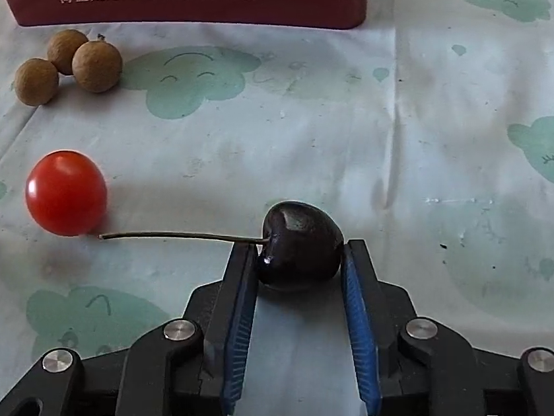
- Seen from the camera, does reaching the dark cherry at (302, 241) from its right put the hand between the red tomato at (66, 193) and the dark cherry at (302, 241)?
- no
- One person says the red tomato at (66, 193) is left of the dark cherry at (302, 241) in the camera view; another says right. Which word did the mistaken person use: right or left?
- right
